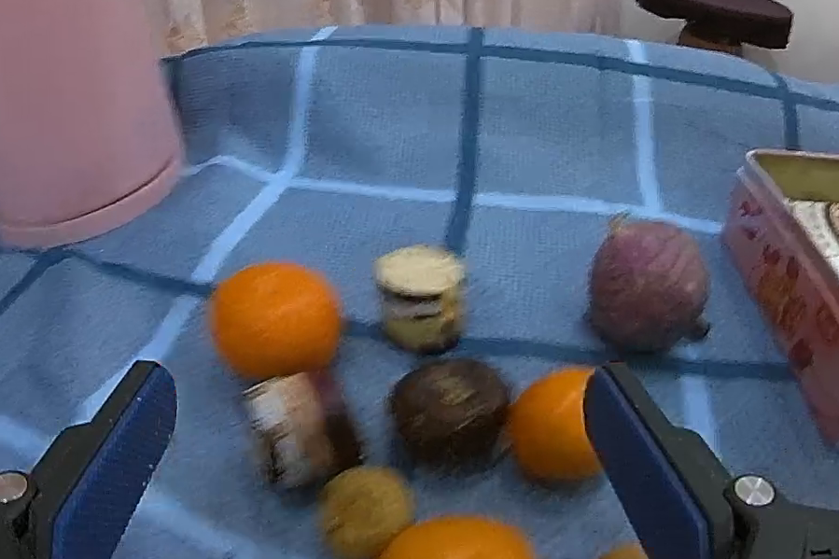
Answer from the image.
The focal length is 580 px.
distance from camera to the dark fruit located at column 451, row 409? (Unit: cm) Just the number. 16.2
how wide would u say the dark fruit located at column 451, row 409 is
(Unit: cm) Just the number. 3.5
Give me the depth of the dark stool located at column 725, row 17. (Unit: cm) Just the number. 161.2
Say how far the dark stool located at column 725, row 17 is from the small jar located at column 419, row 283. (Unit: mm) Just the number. 1956
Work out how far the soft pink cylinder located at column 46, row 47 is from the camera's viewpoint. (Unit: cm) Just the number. 23.9
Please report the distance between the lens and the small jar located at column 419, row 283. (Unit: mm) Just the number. 204
